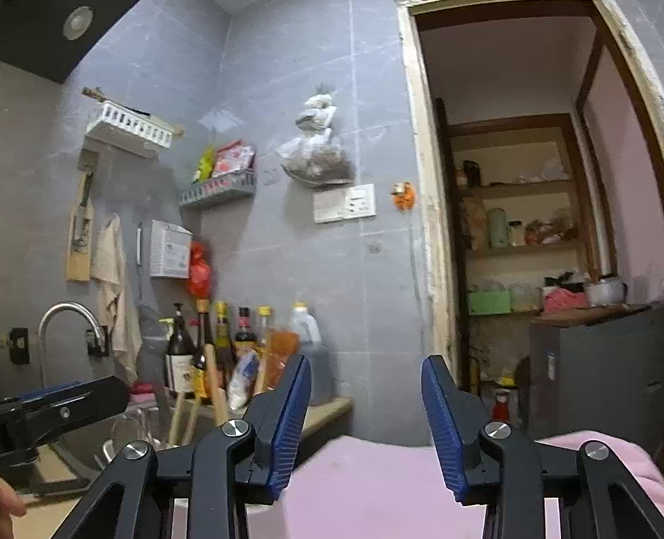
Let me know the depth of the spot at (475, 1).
Around 81.9 centimetres
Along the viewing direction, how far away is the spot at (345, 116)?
Around 93.3 centimetres
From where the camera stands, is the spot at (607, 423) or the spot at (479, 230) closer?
The spot at (607, 423)
